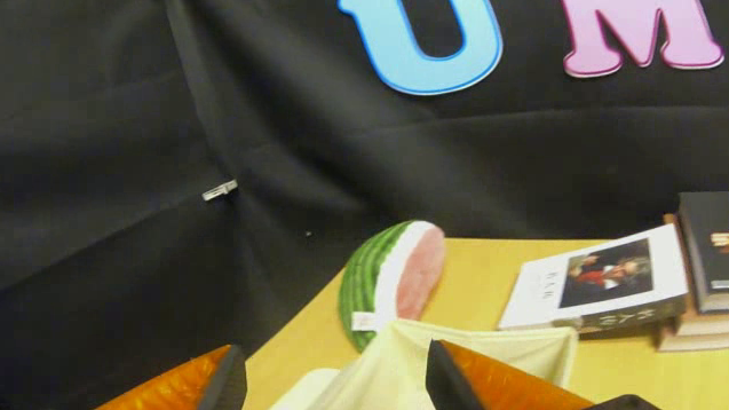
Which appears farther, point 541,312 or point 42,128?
point 42,128

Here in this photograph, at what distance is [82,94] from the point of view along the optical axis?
68.7 centimetres

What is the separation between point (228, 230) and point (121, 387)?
1.938ft

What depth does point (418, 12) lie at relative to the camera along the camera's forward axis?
2.198 feet

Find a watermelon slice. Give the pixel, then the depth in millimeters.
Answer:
(394, 274), 555 millimeters

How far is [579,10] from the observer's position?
529 millimetres

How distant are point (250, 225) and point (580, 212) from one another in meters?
0.856

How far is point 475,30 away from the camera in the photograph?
25.35 inches

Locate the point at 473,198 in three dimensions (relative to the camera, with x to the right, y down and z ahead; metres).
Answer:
(0.244, -0.015, 0.815)

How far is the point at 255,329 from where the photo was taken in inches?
40.53

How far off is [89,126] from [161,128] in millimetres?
201

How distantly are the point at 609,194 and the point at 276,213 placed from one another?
0.852m

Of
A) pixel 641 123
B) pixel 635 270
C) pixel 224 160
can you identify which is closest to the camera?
pixel 635 270

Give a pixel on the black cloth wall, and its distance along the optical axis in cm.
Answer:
(50, 150), 62.5 cm

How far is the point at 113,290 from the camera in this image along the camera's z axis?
72.7 cm

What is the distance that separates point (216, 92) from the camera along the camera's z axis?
94.4 cm

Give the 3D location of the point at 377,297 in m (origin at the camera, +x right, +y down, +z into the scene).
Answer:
(0.020, 0.157, 0.543)

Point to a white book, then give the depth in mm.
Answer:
(600, 286), 424 mm

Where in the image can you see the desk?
(646, 384)

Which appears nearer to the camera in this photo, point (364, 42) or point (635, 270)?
point (635, 270)

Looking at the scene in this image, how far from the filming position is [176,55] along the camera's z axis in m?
0.896
